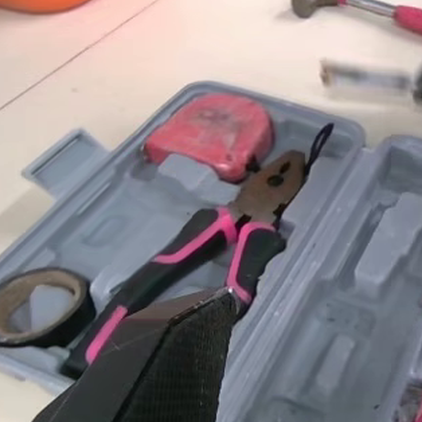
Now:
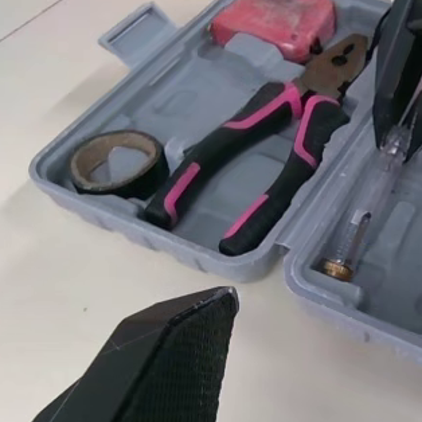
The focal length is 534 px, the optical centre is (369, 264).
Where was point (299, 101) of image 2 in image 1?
[233, 228]
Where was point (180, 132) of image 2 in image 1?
[108, 267]
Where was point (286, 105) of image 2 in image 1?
[220, 234]
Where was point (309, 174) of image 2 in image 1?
[243, 310]
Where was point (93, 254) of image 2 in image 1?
[8, 414]
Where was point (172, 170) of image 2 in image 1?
[98, 312]
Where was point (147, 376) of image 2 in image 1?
on the gripper
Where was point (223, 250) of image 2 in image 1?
hidden
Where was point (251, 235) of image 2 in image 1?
hidden
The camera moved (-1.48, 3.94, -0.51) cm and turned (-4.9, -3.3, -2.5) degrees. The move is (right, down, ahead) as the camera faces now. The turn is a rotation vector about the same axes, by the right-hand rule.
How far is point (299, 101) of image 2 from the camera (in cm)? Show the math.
Same point in image 1: (233, 228)
Lens distortion: small
Without the rotation = (233, 228) rotated by (4.9, 3.3, 2.5) degrees = (267, 177)
Parallax in y = 177 - 101 = 76 px
Pixels from centre = 177 - 264 = -87 px
Depth = (focal length · move down - pixels from centre · move ahead) / parallax = (534 · 3.94 - (-87) · (-0.51)) / 76 = (2103.96 - 44.37) / 76 = 2059.59 / 76 = 27.1 cm
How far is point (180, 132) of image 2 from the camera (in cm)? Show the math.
Same point in image 1: (108, 267)
Lens distortion: small
Without the rotation = (108, 267) rotated by (4.9, 3.3, 2.5) degrees = (145, 211)
Parallax in y = 211 - 132 = 79 px
Pixels from centre = 211 - 264 = -53 px
Depth = (focal length · move down - pixels from centre · move ahead) / parallax = (534 · 3.94 - (-53) · (-0.51)) / 79 = (2103.96 - 27.03) / 79 = 2076.93 / 79 = 26.3 cm
